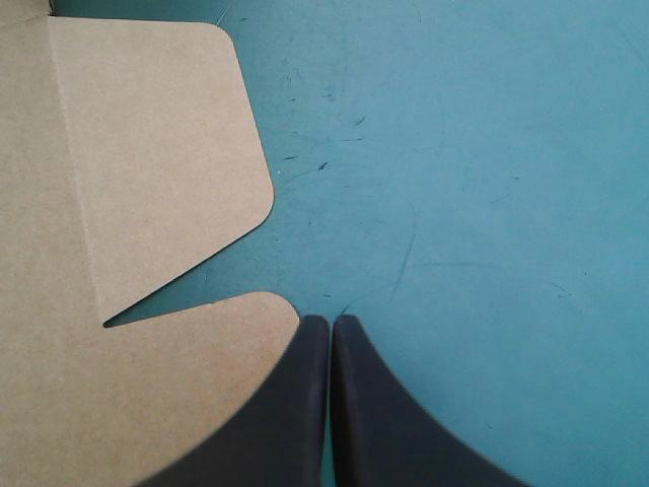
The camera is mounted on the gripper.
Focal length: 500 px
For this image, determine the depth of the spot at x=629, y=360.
I'd estimate 246 mm.
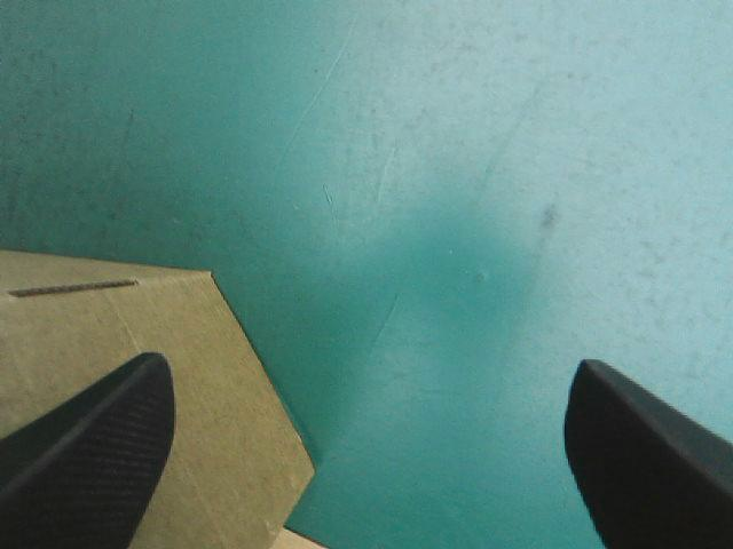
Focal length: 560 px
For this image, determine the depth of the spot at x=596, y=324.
I'd estimate 238 mm.
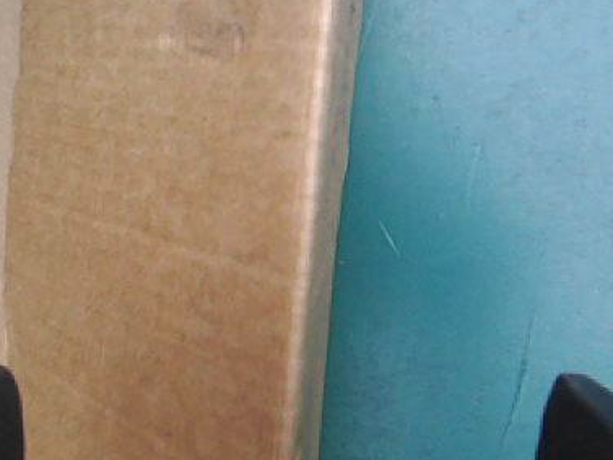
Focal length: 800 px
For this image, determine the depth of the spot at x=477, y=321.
I'd estimate 238 mm.
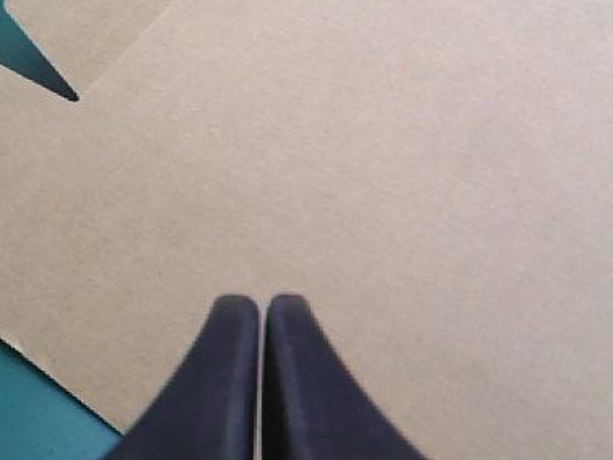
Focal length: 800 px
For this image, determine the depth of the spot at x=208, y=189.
I'd estimate 338 mm.
